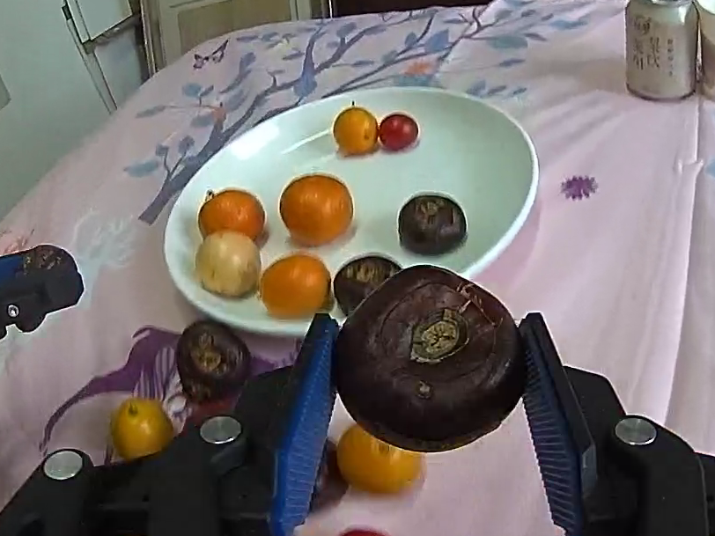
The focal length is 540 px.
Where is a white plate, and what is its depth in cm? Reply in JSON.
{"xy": [473, 153], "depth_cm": 39.8}
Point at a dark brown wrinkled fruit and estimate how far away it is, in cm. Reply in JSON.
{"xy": [429, 356], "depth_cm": 10.8}
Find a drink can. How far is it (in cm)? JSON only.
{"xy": [659, 11], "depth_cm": 39.6}
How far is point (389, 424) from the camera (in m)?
0.102
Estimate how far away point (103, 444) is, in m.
0.252
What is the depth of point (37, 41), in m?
1.157
